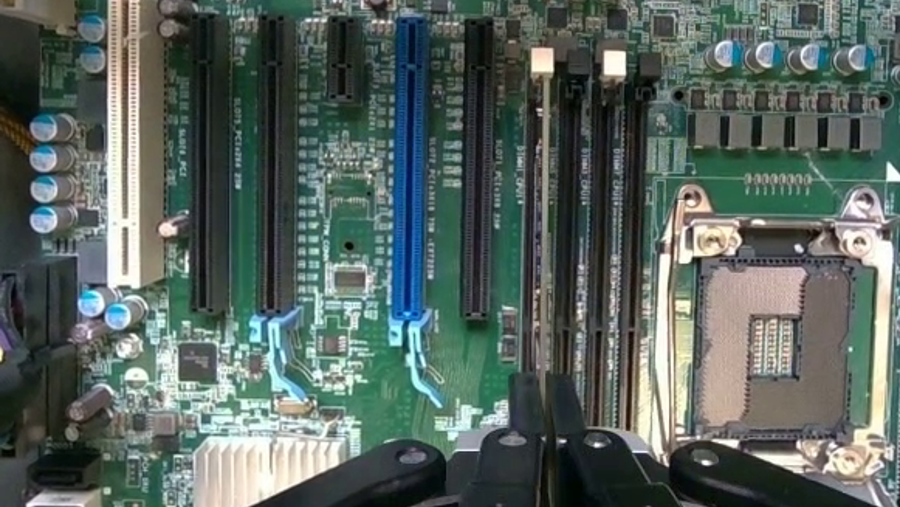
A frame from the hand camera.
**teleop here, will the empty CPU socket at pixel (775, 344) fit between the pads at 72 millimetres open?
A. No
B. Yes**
B. Yes

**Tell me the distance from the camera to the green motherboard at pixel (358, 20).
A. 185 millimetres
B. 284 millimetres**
A. 185 millimetres

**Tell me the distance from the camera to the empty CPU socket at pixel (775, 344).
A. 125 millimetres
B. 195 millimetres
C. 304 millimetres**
B. 195 millimetres

